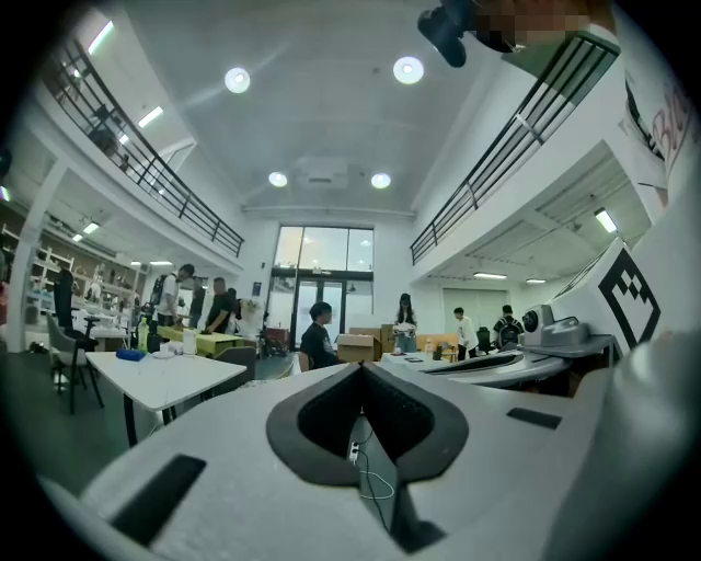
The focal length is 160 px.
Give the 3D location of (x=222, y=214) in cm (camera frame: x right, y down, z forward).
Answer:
(-407.0, -199.6, 402.4)

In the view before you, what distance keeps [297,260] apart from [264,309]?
1.961m

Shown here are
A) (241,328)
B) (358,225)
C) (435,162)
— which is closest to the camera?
(435,162)

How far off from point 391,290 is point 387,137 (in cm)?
428.8

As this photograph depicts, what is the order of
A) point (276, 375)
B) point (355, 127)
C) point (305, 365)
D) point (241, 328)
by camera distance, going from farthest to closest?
1. point (241, 328)
2. point (355, 127)
3. point (276, 375)
4. point (305, 365)

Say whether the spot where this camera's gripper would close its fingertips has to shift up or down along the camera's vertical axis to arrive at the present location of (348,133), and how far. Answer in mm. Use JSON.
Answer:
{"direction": "up", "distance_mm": 3636}

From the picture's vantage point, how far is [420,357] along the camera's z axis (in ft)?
5.700

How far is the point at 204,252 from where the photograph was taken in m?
3.340

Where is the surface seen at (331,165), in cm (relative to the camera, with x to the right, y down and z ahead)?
(-73.0, -322.3, 411.5)

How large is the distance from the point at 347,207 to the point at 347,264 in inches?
77.32

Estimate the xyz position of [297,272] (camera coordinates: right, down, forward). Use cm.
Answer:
(-201.4, -25.8, 538.9)

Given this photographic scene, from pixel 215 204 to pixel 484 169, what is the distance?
6427 mm

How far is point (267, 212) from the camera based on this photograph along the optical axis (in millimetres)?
5249

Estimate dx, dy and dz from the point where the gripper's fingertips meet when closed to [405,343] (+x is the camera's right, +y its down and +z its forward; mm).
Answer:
(750, 941, 2328)

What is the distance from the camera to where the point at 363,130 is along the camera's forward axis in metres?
3.181

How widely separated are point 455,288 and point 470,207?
335.7 cm

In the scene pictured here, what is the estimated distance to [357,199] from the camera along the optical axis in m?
5.307

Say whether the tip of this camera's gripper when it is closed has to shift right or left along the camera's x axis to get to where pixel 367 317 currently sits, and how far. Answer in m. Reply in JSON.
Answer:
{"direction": "right", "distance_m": 0.276}

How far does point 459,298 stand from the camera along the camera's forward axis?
514.7 cm

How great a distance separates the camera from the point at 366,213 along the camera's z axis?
5.647m

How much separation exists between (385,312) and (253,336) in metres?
3.745

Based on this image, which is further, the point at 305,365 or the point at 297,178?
the point at 297,178

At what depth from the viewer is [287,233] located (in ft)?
18.727

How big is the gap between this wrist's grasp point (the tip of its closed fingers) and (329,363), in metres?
1.741

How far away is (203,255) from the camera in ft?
10.914

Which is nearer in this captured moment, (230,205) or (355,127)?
(355,127)

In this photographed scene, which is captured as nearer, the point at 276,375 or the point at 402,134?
the point at 276,375
